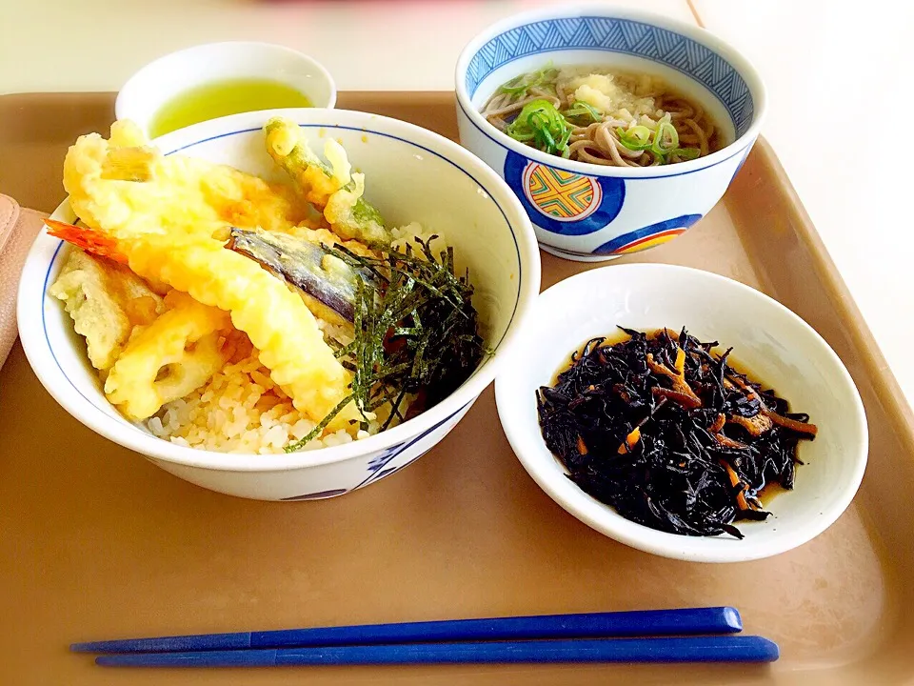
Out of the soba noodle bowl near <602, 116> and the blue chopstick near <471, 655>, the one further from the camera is the soba noodle bowl.
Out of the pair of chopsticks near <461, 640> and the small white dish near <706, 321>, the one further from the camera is the small white dish.
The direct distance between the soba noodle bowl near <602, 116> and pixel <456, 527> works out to 19.4 centimetres.
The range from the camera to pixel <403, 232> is 34.2 centimetres.
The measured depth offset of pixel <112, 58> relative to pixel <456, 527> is 24.4 centimetres.
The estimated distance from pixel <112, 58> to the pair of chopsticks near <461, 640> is 42.4 centimetres.
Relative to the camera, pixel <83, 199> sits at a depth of 28.5 centimetres.
